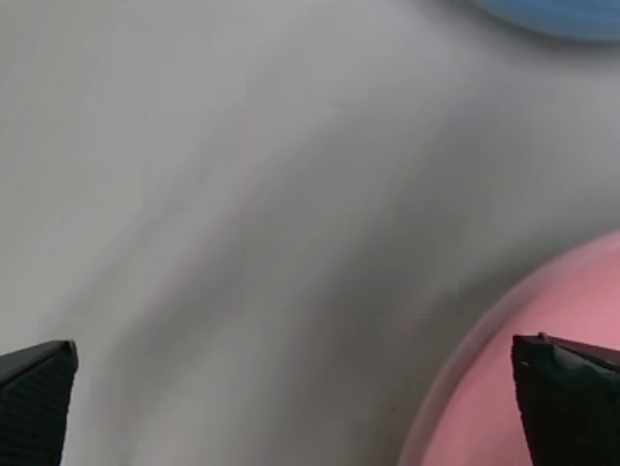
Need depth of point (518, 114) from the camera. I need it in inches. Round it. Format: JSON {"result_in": 7}
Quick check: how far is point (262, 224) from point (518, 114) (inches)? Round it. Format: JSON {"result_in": 3}
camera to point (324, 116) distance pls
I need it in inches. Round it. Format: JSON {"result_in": 7}
